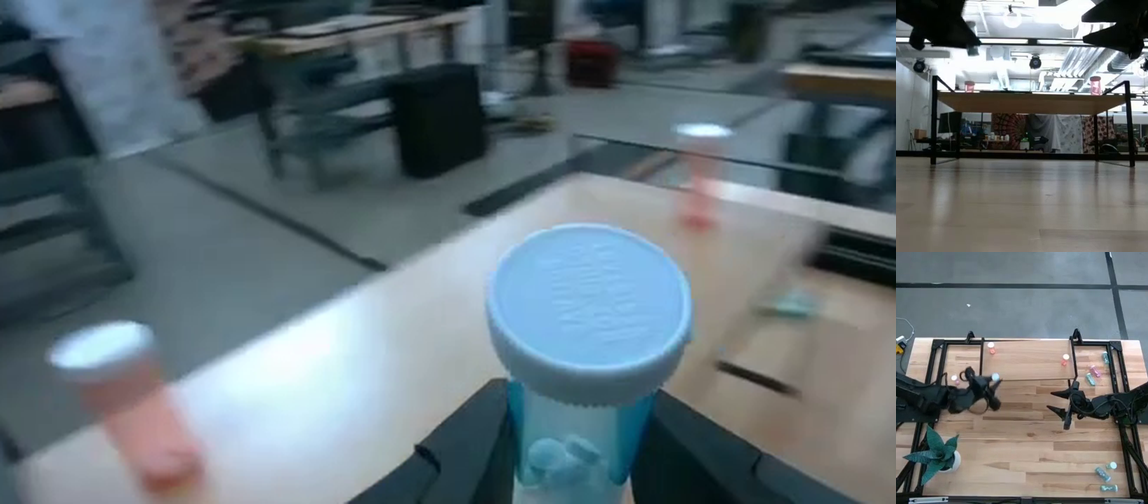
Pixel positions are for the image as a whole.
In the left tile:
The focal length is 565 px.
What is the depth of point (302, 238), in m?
2.779
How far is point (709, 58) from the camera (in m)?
4.894
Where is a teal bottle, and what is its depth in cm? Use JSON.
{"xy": [580, 385], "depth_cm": 7.3}
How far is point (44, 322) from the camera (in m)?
2.270
